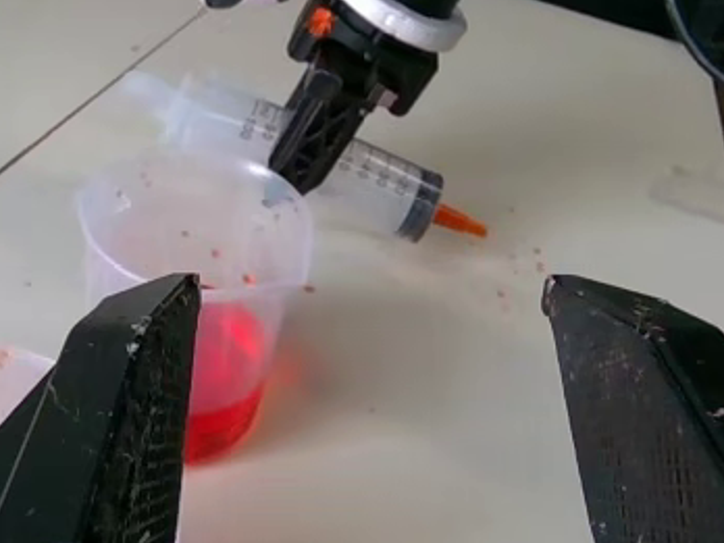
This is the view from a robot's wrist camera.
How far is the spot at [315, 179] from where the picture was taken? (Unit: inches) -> 14.1 inches
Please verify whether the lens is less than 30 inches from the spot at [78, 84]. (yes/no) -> Yes
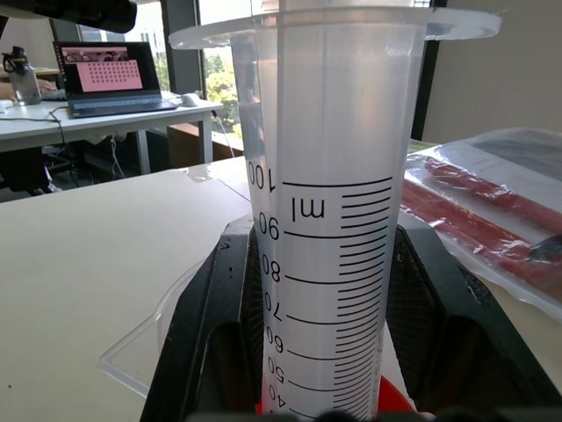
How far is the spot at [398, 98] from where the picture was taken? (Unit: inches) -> 2.5 inches
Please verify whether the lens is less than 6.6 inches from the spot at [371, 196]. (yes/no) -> Yes
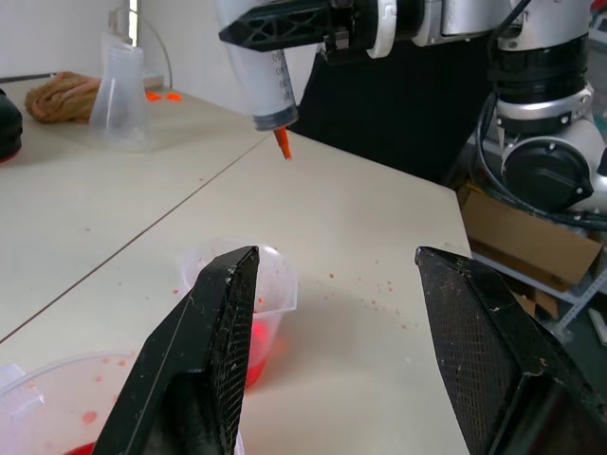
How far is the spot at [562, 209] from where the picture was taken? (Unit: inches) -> 11.3 inches
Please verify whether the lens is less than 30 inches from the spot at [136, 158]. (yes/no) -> Yes
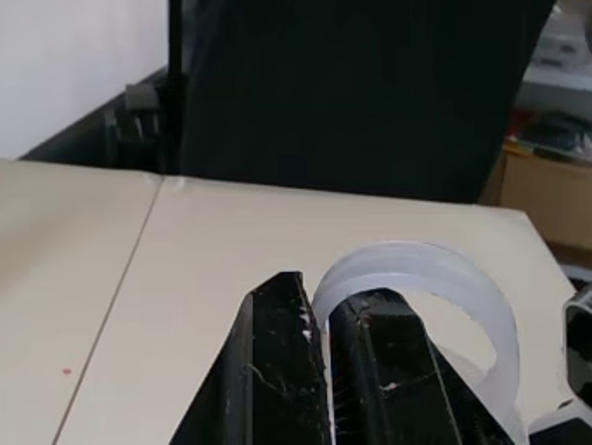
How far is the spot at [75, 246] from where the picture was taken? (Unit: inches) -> 22.7 inches
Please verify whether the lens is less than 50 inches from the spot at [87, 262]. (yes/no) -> Yes
